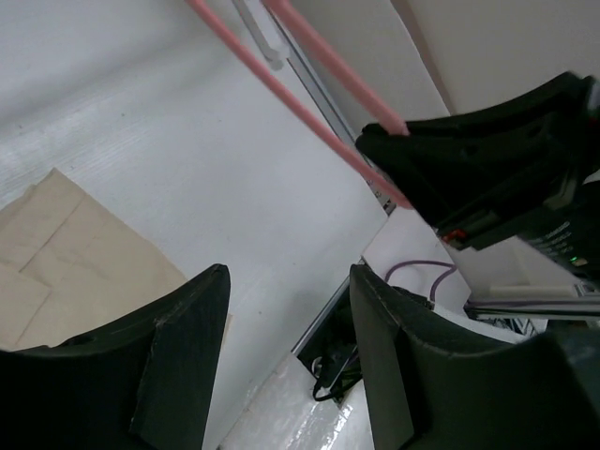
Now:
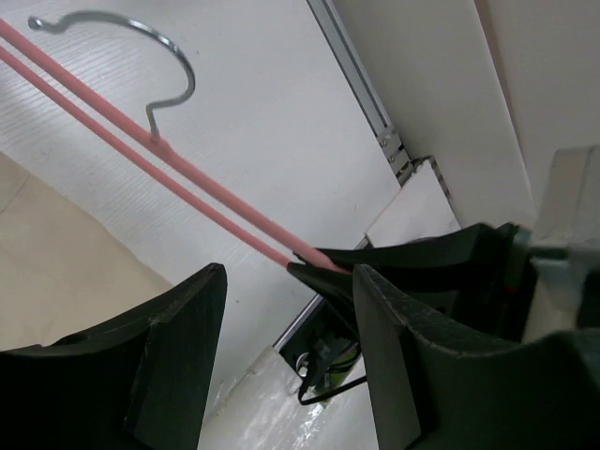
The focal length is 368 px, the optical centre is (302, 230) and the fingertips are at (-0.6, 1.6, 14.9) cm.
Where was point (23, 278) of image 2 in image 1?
[104, 289]
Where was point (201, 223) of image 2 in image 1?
[228, 249]
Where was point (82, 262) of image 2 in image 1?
[144, 278]
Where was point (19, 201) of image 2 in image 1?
[104, 231]
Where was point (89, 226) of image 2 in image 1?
[150, 250]
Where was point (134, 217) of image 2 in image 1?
[180, 244]
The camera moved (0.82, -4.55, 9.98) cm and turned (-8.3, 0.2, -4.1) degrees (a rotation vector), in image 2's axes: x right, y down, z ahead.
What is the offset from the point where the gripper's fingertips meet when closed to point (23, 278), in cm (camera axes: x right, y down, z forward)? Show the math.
In image 1: (104, 289)
Lens distortion: small
With the camera's turn undone = (104, 289) rotated by (8.3, -0.2, 4.1) degrees = (103, 221)
Shift in x = 103 - 23 = 80 px
Pixels from centre = 103 - 302 = -199 px
Depth = (focal length · move right - pixels from centre · move ahead) / shift = (368 · 0.82 - (-199) · 9.98) / 80 = (301.76 - (-1986.02)) / 80 = 2287.78 / 80 = 28.6 cm
Right of the camera ≈ -22.0 cm
Down from the camera ≈ 3.8 cm
Offset = (right, down, depth) - fingertips = (-22.0, 3.8, 28.6) - (-0.6, 1.6, 14.9) = (-21.4, 2.2, 13.7) cm
Between the fingers? no
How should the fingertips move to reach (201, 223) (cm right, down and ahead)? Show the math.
In image 1: (228, 249)
Lens distortion: small
With the camera's turn undone = (228, 249) rotated by (8.3, -0.2, 4.1) degrees = (227, 190)
Shift in y = 190 - 223 = -33 px
Pixels from centre = 190 - 230 = -40 px
Depth = (focal length · move down - pixels from centre · move ahead) / shift = (368 · (-4.55) - (-40) · 9.98) / (-33) = (-1674.4 - (-399.2)) / (-33) = -1275.2 / (-33) = 38.6 cm
Right of the camera = (x - centre x) · depth / focal length = (201 - 302) · 38.6 / 368 = -10.6 cm
Down from the camera = (y - centre y) · depth / focal length = (223 - 230) · 38.6 / 368 = -0.7 cm
Offset = (right, down, depth) - fingertips = (-10.6, -0.7, 38.6) - (-0.6, 1.6, 14.9) = (-10.0, -2.3, 23.7) cm
Between the fingers? no
